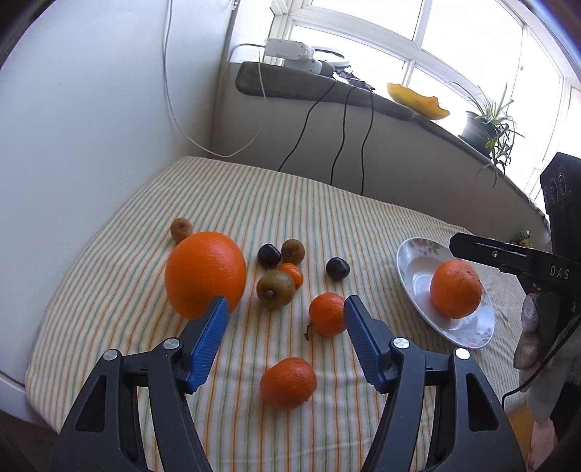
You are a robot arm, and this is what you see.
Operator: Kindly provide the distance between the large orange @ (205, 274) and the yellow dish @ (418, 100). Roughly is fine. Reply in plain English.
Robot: Between the large orange @ (205, 274) and the yellow dish @ (418, 100), the distance is 57 centimetres.
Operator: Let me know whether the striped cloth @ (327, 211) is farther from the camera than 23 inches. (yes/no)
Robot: no
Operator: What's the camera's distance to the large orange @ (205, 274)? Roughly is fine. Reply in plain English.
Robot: Seen from the camera, the large orange @ (205, 274) lies at a depth of 14 centimetres.
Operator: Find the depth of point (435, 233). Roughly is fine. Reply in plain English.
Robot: The range from the camera to point (435, 233) is 37 centimetres.
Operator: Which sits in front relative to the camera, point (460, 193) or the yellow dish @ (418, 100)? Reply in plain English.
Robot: Between the yellow dish @ (418, 100) and point (460, 193), the nearer to the camera turns out to be the yellow dish @ (418, 100).
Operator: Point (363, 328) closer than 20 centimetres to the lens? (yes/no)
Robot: yes
